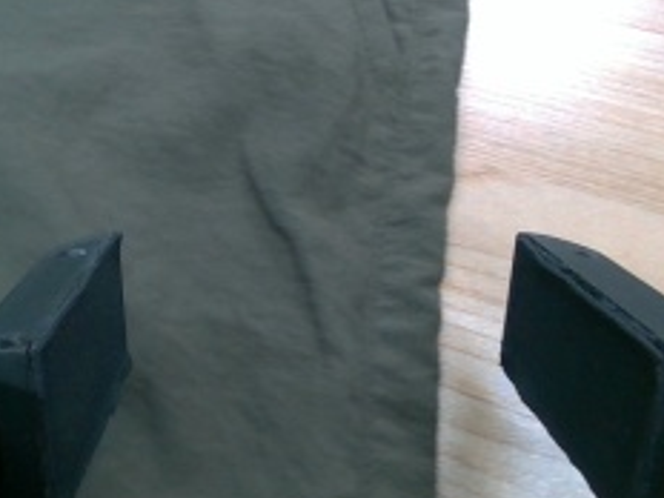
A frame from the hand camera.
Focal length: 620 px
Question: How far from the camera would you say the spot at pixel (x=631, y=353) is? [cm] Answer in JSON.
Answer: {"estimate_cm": 7.2}

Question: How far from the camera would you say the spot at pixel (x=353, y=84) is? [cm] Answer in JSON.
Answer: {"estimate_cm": 14.9}

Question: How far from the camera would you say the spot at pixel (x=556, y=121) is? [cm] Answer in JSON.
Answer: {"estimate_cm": 14.9}

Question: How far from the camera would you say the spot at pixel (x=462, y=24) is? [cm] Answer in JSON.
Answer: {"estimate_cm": 15.9}

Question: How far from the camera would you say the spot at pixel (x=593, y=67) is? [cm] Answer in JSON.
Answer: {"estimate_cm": 15.7}

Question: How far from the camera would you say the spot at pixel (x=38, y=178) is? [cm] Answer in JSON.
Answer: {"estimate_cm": 13.2}

